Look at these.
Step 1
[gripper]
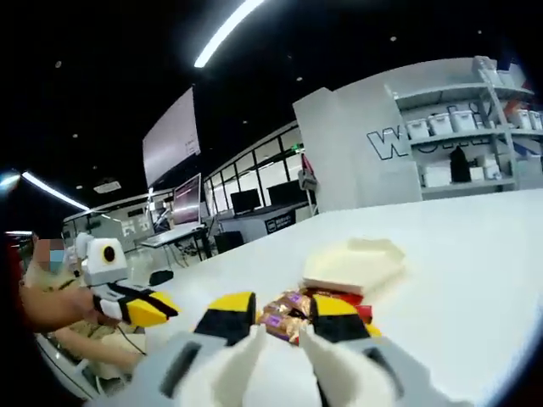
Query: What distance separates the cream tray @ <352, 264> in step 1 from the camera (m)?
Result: Approximately 0.35 m
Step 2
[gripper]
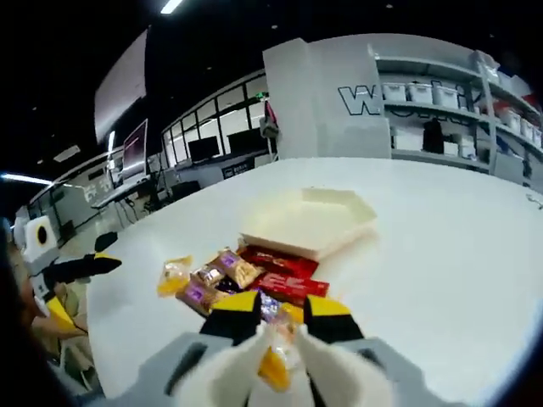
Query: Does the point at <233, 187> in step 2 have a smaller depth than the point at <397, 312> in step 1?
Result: No
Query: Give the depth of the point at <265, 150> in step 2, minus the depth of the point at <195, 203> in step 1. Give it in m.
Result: 1.95 m
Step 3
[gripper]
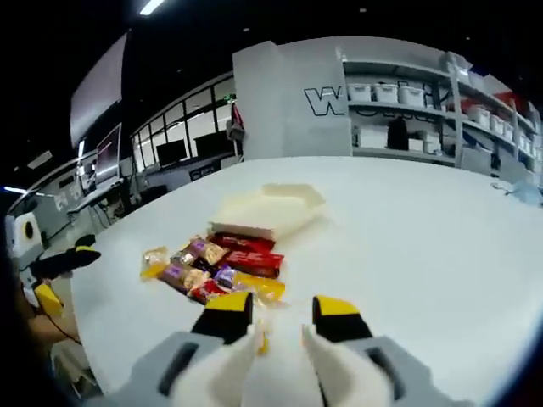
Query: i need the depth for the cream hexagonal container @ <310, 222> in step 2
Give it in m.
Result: Approximately 0.30 m
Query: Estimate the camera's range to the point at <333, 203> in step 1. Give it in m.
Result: Approximately 2.73 m
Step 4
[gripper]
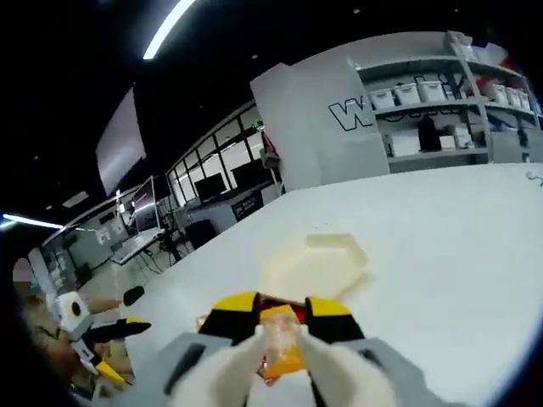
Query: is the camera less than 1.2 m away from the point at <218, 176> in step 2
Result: No
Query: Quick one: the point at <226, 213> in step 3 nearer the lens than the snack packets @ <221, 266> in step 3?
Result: No
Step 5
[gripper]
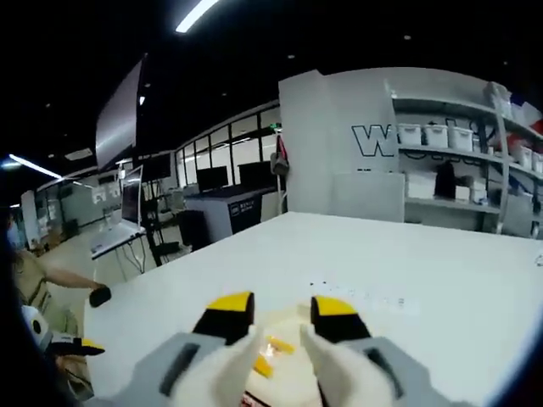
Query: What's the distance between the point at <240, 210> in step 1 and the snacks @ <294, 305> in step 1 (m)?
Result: Approximately 2.87 m
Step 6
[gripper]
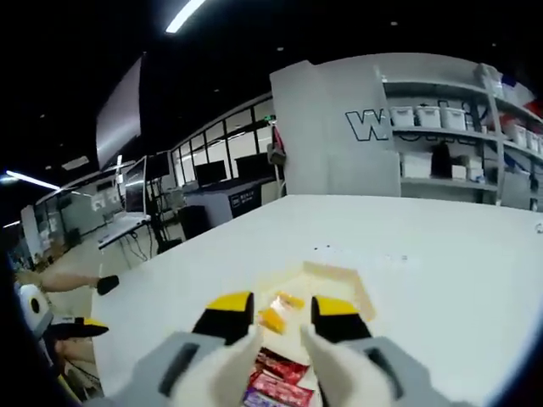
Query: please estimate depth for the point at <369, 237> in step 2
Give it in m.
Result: Approximately 0.24 m
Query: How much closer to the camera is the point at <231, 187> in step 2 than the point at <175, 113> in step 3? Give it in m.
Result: 2.83 m
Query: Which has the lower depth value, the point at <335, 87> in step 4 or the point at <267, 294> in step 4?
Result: The point at <267, 294> in step 4
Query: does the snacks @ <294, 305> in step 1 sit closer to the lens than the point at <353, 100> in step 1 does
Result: Yes
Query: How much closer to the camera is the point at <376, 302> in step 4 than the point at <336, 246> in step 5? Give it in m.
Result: 0.41 m
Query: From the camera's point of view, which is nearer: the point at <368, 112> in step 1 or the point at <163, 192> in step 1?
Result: The point at <368, 112> in step 1
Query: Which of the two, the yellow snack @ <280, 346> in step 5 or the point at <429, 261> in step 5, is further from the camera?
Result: The point at <429, 261> in step 5
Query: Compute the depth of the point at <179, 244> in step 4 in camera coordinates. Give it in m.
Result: Approximately 3.96 m
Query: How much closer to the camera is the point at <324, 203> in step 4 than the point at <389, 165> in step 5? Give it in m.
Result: 1.25 m
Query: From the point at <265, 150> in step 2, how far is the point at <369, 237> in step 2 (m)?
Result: Approximately 2.72 m
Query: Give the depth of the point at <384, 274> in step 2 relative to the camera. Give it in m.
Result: Approximately 0.17 m
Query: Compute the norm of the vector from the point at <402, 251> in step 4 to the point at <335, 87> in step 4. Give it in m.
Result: Approximately 2.66 m
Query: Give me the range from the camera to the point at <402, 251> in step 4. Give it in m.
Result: Approximately 0.28 m
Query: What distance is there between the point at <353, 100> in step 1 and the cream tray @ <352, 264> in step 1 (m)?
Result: Approximately 2.87 m
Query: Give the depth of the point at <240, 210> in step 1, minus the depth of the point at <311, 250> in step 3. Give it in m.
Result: 2.79 m
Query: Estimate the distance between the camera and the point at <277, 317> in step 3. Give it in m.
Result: Approximately 0.14 m
